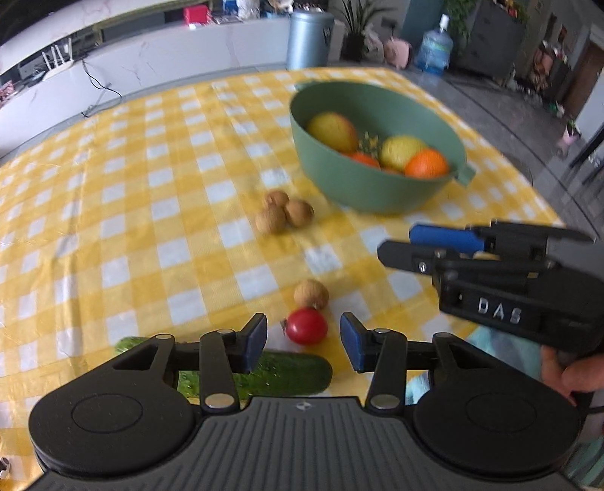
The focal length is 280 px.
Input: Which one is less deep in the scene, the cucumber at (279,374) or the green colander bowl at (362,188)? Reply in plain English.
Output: In the comparison between the cucumber at (279,374) and the green colander bowl at (362,188), the closer to the camera is the cucumber.
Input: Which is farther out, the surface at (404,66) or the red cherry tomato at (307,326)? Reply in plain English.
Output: Between the surface at (404,66) and the red cherry tomato at (307,326), the more distant from the lens is the surface at (404,66).
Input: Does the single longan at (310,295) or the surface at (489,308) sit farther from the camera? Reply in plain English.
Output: Comparing the single longan at (310,295) with the surface at (489,308), the object at greater depth is the single longan at (310,295).
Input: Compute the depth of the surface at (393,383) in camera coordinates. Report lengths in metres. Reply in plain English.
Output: The distance between the lens and the surface at (393,383) is 0.068 m.
